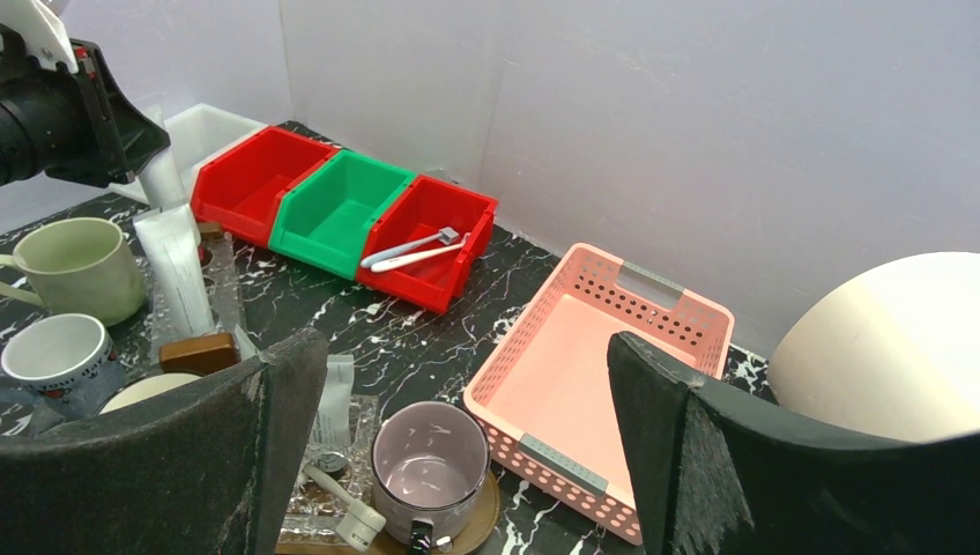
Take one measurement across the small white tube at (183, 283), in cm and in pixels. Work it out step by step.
Actual span ≈ 12.0 cm
Opposite edges: (159, 210), (200, 334)
Apparent span = √((200 − 159)² + (334 − 210)²) = 131 px
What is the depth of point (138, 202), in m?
0.685
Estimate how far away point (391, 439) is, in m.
0.398
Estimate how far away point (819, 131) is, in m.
0.515
